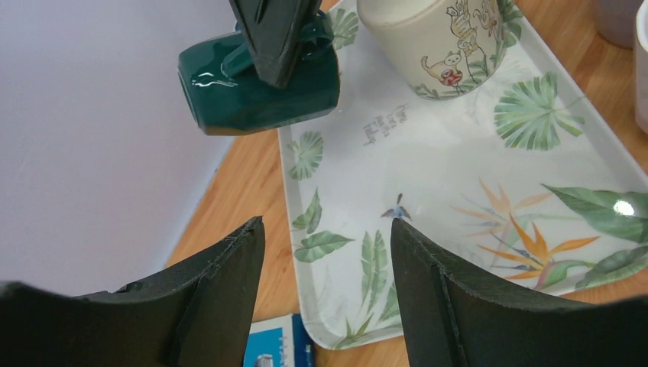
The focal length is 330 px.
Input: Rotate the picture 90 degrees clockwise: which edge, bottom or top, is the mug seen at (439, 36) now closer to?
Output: Bottom.
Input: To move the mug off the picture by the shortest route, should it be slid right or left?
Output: Right.
